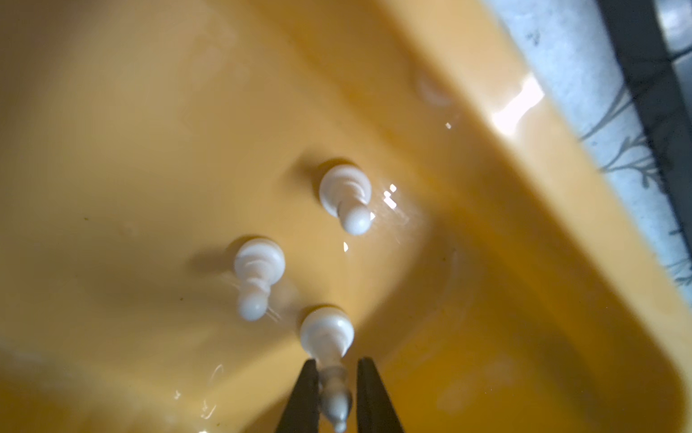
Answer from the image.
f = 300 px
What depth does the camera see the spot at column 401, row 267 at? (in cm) 11.1
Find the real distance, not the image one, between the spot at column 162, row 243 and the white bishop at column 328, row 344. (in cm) 6.2
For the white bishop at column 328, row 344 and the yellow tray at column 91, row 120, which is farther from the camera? white bishop
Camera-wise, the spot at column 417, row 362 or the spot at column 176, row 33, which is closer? spot at column 176, row 33
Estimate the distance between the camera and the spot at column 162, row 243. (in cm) 9.5
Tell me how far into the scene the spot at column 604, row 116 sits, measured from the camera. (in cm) 9.9
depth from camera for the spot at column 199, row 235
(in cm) 9.5
